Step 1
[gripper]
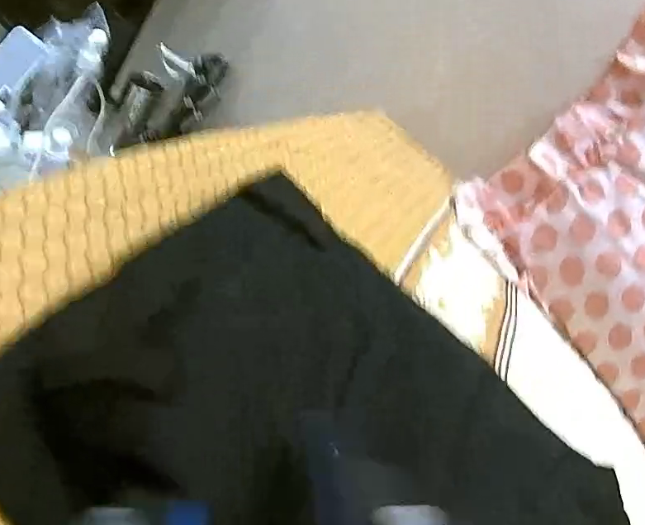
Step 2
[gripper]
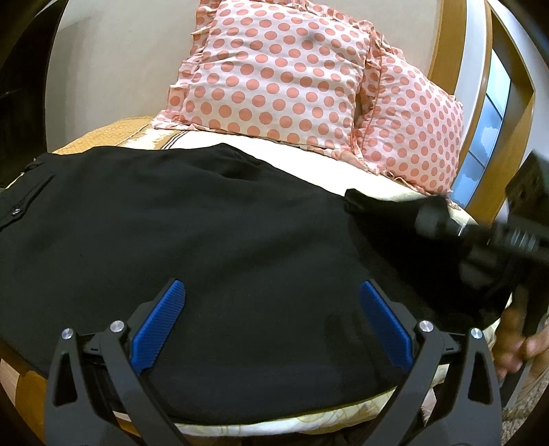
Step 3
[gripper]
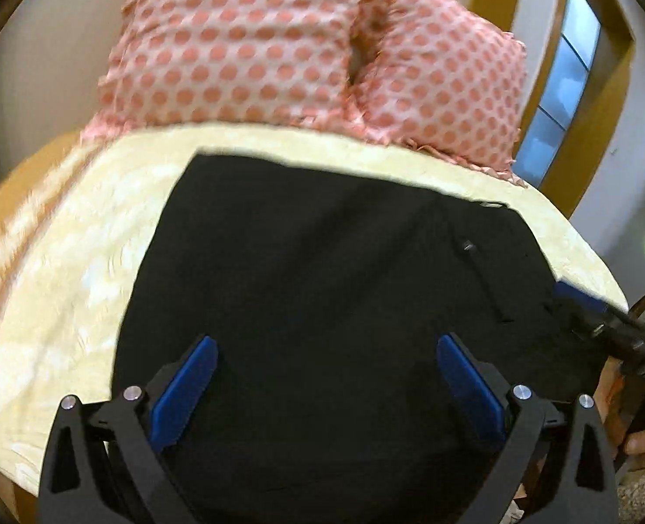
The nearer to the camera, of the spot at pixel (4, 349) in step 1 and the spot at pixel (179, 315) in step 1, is the spot at pixel (4, 349) in step 1.
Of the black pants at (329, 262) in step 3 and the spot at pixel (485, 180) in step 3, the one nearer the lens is the black pants at (329, 262) in step 3.
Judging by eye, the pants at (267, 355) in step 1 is 7.1 in from the camera.
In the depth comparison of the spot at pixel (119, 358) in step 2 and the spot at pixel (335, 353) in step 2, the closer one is the spot at pixel (119, 358) in step 2.
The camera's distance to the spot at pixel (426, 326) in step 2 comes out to 2.4 in.
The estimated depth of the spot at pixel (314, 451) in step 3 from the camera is 3.4 in.
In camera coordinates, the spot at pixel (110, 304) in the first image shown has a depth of 6.4 in.
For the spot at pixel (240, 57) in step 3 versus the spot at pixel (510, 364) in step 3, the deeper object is the spot at pixel (240, 57) in step 3.
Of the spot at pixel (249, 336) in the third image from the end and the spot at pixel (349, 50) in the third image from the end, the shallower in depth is the spot at pixel (249, 336) in the third image from the end.
